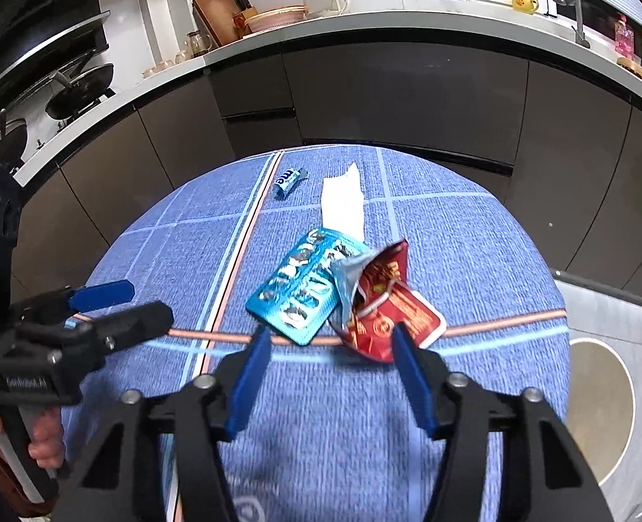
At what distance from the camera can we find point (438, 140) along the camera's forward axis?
630 mm

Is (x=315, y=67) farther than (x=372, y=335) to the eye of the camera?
Yes

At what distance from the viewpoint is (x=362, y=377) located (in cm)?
15.7

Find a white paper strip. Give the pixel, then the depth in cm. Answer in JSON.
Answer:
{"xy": [342, 203], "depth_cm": 25.6}

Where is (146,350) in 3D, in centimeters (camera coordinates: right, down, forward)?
(-15.7, 8.0, 19.4)

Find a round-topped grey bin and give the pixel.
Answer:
[601,406]

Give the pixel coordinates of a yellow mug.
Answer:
[524, 1]

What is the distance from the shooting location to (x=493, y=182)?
0.631m

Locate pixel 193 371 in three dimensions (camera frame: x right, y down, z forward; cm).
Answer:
(-9.9, 8.4, 17.7)

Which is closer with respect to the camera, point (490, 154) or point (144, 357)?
point (144, 357)

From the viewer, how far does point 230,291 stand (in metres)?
0.225

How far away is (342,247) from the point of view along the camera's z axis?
21.7 cm

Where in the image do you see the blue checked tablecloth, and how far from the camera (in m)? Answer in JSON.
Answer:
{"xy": [462, 232], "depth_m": 0.219}

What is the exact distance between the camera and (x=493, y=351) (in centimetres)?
14.3

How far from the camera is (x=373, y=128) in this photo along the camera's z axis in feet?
2.304

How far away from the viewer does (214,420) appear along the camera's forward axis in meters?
0.062

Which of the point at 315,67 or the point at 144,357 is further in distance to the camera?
the point at 315,67

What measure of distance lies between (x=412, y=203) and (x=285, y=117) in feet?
2.353

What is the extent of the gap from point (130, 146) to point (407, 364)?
910 millimetres

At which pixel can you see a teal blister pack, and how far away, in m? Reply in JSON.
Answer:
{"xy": [299, 286], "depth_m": 0.203}

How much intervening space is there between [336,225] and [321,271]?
2.08 inches

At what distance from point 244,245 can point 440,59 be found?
0.620m

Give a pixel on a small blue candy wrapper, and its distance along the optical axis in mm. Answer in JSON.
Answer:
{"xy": [288, 180], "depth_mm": 301}
